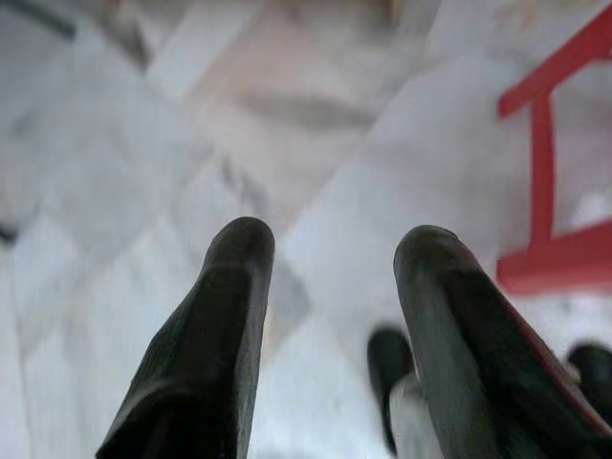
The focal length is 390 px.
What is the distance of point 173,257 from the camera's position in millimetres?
702

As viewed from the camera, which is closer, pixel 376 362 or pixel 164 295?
pixel 376 362

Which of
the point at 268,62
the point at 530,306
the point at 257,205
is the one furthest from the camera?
the point at 268,62

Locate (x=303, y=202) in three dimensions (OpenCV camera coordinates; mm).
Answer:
(-10, -44, 674)

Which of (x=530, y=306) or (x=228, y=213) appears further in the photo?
(x=228, y=213)

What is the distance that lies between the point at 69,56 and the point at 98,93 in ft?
0.374

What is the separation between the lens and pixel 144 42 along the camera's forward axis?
0.829 m

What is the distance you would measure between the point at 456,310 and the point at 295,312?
59.4 centimetres

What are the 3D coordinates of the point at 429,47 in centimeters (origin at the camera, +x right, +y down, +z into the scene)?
(21.3, -31.9, 68.6)

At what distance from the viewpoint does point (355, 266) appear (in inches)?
25.34

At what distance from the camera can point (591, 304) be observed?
0.580m

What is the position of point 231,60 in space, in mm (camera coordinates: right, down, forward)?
(-157, -338, 786)

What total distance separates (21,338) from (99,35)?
0.642 metres

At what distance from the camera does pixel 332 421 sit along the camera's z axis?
0.613 metres

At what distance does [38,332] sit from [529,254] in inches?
33.12

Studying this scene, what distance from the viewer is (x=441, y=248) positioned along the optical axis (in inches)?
3.47

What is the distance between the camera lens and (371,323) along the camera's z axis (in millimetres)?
626

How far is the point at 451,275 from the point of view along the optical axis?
7.6 centimetres

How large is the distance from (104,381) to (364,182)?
57.3cm

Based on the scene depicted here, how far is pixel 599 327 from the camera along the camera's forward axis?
57.5cm

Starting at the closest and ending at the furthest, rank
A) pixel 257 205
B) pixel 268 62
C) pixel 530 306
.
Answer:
pixel 530 306
pixel 257 205
pixel 268 62

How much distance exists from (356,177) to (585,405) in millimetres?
623

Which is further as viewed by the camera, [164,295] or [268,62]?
[268,62]
